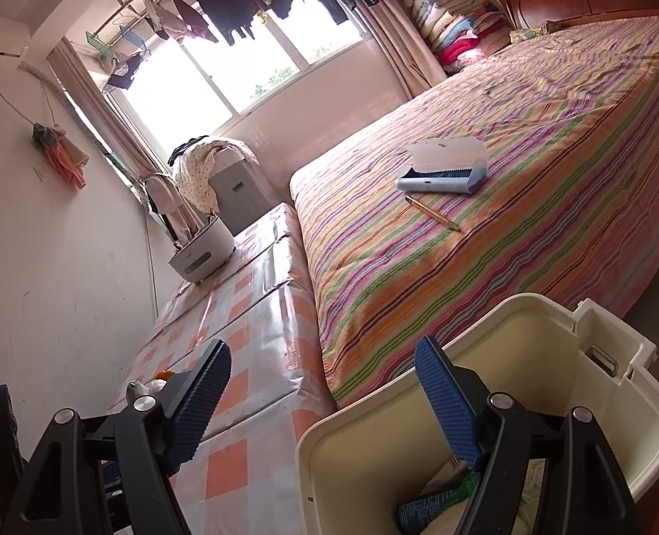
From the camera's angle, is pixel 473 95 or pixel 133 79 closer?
pixel 473 95

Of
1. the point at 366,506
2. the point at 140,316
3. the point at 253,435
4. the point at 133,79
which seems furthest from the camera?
the point at 133,79

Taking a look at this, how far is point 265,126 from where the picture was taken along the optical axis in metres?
2.468

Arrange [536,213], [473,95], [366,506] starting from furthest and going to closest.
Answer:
[473,95] → [536,213] → [366,506]

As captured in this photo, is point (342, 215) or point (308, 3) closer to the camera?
point (342, 215)

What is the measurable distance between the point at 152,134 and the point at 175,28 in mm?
1080

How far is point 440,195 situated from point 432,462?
32.4cm

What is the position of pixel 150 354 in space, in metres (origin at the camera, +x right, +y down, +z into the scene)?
(-0.455, 0.223, 0.664)

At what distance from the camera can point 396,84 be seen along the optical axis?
2.452 m

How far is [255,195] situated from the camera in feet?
7.012

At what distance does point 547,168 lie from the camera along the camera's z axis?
0.290m

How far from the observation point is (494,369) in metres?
0.205

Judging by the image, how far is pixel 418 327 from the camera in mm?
298

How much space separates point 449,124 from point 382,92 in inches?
88.58

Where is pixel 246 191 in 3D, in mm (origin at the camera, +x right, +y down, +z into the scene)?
(-599, -545, 2118)

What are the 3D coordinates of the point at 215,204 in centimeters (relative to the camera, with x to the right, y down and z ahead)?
(-82.3, -45.1, 208.1)

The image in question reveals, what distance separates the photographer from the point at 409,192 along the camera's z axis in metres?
0.449

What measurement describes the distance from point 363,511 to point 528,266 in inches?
11.94

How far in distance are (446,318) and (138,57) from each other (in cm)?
232.9

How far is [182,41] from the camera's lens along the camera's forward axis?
1791 millimetres

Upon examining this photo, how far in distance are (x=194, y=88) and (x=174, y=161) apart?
2.798 ft

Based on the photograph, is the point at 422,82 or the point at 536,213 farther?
the point at 422,82

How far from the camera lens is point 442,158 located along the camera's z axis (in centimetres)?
37.8
